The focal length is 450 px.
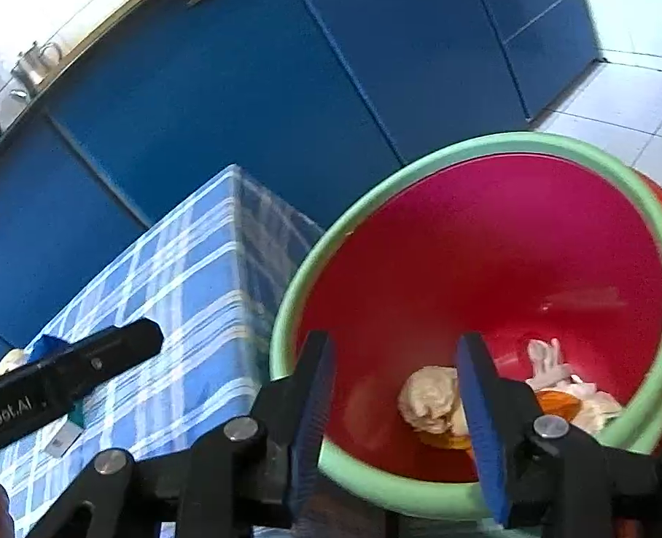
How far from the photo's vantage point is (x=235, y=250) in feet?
1.213

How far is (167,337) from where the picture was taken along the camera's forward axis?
0.338 m

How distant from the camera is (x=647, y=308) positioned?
0.234m

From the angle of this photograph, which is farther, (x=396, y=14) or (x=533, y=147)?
(x=396, y=14)

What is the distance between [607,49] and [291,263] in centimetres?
122.4

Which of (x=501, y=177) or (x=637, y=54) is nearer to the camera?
(x=501, y=177)

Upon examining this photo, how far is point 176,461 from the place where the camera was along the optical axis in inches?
3.18

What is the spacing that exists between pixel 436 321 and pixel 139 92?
0.589 m

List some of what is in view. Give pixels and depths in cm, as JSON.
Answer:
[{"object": "blue checked cloth", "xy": [181, 294], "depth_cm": 36.5}]

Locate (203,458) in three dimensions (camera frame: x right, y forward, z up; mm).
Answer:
(-24, 75, -35)

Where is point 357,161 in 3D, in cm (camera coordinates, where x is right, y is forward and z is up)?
(5.1, 88.3, 21.6)

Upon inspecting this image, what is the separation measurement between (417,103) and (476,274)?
0.622 metres

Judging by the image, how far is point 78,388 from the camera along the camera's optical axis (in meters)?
0.149

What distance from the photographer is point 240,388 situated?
252mm

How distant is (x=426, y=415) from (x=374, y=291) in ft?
0.381

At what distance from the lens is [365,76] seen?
81.0 centimetres

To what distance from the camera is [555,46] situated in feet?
3.211

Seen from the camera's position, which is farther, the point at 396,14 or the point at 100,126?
the point at 396,14
